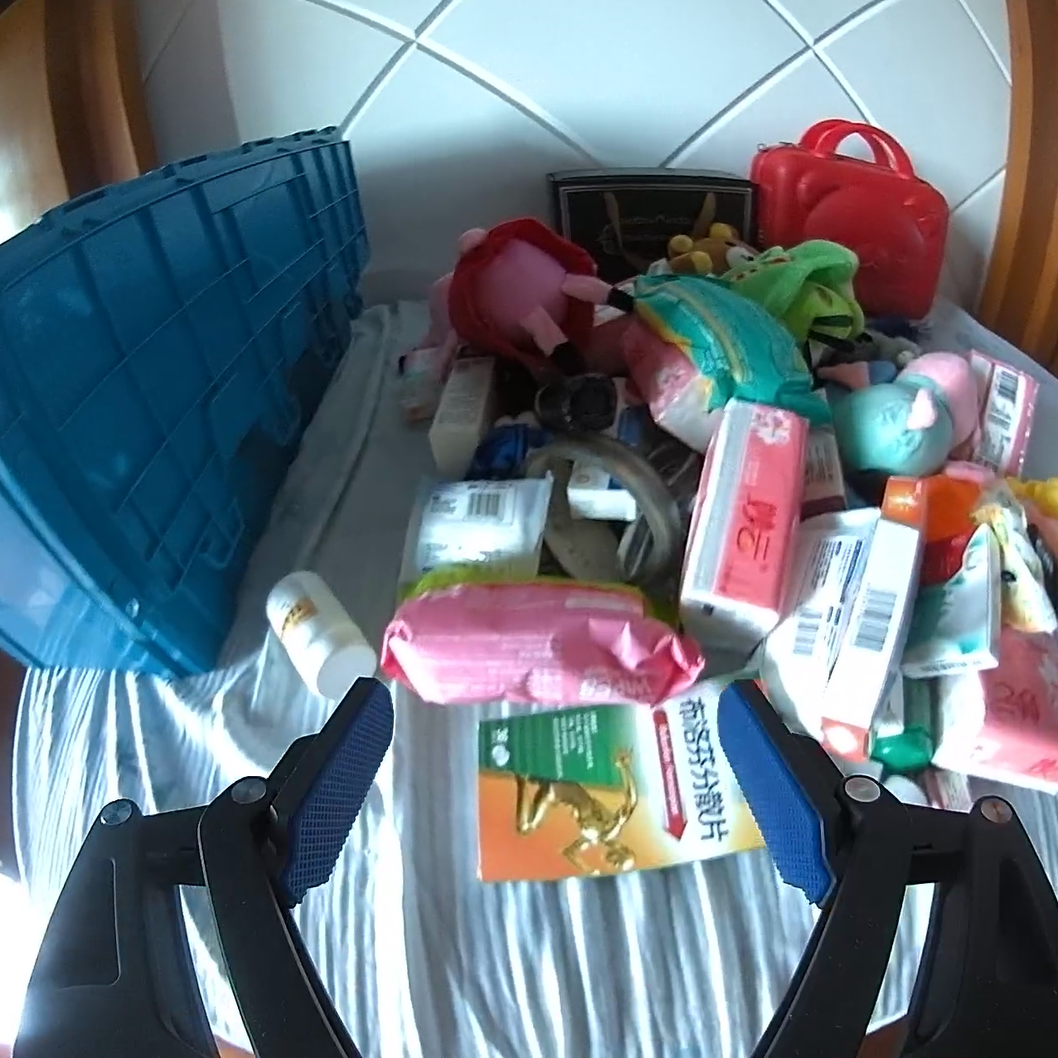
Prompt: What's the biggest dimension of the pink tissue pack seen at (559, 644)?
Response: 14.2 centimeters

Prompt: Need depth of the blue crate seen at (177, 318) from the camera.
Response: 20.6 centimeters

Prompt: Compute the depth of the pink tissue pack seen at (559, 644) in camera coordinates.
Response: 21.5 centimeters

